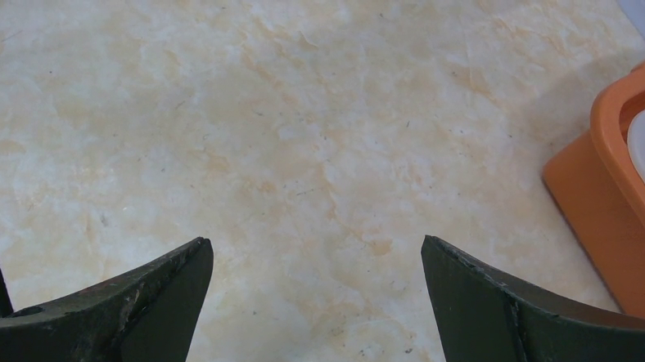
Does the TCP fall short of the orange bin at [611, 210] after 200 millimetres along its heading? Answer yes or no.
no
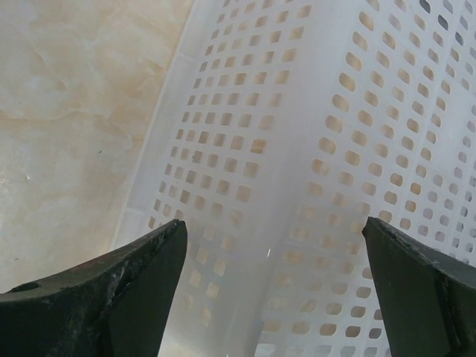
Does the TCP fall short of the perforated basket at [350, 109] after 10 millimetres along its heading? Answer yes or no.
yes
